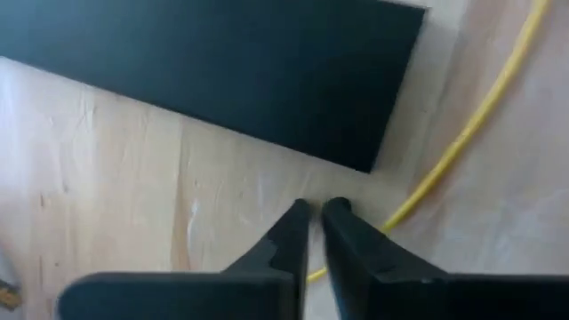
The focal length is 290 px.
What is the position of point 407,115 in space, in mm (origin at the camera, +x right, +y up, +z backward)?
(38, 15, -89)

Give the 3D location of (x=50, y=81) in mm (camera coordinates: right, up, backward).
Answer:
(-99, 34, -119)

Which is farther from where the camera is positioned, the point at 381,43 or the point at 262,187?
the point at 262,187

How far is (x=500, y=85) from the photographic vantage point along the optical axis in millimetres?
80

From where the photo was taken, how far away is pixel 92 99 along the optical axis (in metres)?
0.116

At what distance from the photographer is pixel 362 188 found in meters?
0.098

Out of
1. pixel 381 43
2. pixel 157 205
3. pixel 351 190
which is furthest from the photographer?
pixel 157 205

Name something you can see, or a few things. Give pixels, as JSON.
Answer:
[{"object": "thin yellow wire", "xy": [470, 124]}]

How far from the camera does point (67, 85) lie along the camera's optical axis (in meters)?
0.118

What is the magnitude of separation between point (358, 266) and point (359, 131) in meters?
0.041

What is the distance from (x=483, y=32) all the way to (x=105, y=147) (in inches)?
5.54

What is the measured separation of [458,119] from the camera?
0.283 ft

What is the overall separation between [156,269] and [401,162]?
114 millimetres

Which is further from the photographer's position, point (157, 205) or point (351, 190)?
point (157, 205)

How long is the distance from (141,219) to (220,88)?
7.0 cm

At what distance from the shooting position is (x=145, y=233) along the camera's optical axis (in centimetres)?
12.6

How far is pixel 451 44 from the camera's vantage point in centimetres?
8.2

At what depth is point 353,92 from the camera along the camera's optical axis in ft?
0.282
